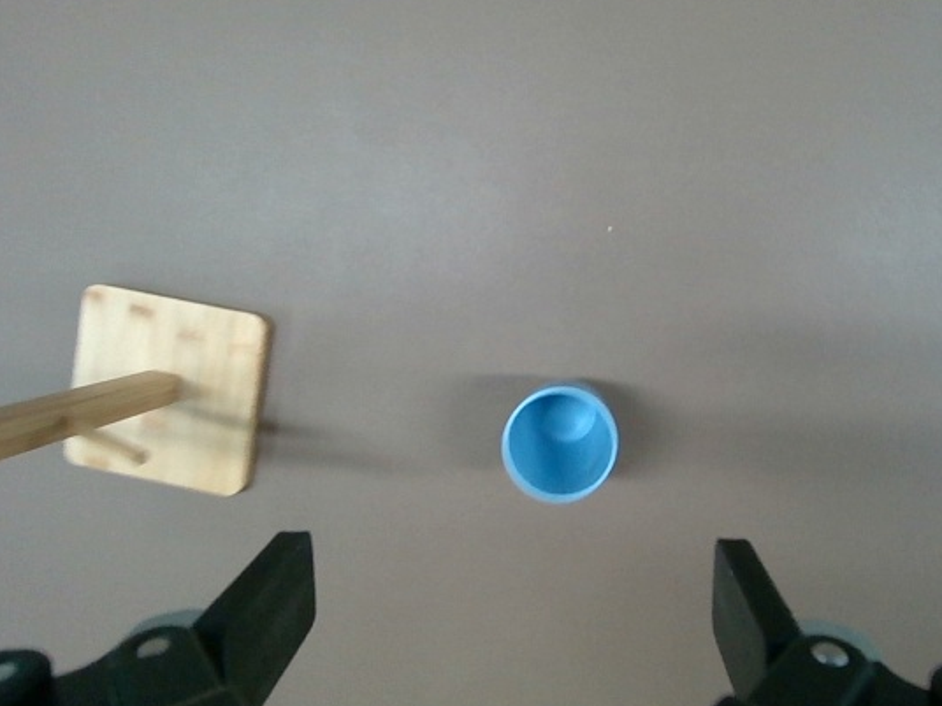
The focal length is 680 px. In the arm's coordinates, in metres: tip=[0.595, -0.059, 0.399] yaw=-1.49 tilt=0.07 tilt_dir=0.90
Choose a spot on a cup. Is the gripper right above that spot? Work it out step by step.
Cup: at (561, 432)
Going straight down, the gripper lands at: (568, 385)
Gap right in the image ≈ -0.010 m
Gap up in the image ≈ -0.049 m
Image right, in the arm's axes = (cos(yaw), sin(yaw)) = (cos(-1.49), sin(-1.49)) = (0.081, -0.997)
Image up, in the arm's axes = (-sin(yaw), cos(yaw)) = (0.997, 0.081)
Move = gap right × image right + gap up × image up = -0.010 × (0.081, -0.997) + (-0.049) × (0.997, 0.081) = (-0.050, 0.006) m
Target = tip + move = (0.595, -0.059) + (-0.050, 0.006) = (0.545, -0.053) m
Length of the move = √((-0.050)² + 0.006²) = 0.050 m
Lined up (within 0.02 m)? 0.050 ≥ 0.02, so no
